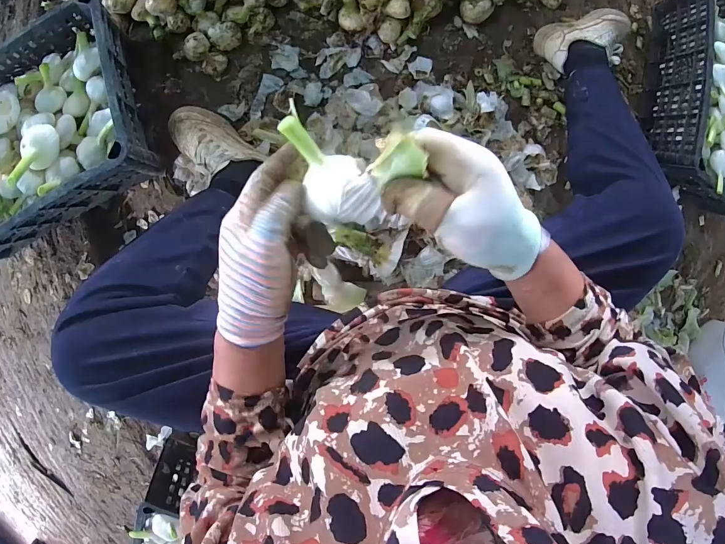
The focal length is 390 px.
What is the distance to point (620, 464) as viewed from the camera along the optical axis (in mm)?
164

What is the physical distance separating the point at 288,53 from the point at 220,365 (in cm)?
56.9

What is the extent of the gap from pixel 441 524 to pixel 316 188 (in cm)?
24.4

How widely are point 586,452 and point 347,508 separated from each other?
14.6 centimetres

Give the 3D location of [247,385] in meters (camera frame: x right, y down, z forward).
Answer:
(-0.096, 0.094, 0.304)

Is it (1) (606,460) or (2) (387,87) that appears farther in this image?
(2) (387,87)

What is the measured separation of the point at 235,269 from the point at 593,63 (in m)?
0.674

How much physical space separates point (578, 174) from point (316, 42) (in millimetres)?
504

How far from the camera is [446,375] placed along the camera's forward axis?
10.42 inches

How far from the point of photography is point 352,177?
0.269 meters

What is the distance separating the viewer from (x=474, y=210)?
24.8cm

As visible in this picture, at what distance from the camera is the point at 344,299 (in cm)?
67.6

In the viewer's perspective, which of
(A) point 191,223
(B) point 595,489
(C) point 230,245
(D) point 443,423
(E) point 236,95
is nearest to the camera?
(B) point 595,489

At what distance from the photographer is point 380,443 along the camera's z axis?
9.50 inches

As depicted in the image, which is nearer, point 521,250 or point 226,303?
point 521,250

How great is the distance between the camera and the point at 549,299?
287 mm

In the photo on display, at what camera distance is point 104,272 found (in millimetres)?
385

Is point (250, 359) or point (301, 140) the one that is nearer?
point (301, 140)

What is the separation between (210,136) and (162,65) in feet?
0.704

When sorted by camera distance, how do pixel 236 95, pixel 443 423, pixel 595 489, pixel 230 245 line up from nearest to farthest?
pixel 595 489
pixel 443 423
pixel 230 245
pixel 236 95

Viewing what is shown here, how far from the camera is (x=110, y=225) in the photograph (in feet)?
2.137

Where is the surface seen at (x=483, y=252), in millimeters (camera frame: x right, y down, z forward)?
(85, -14, 264)

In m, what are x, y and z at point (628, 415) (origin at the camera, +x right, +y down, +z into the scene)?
(0.165, 0.087, 0.185)
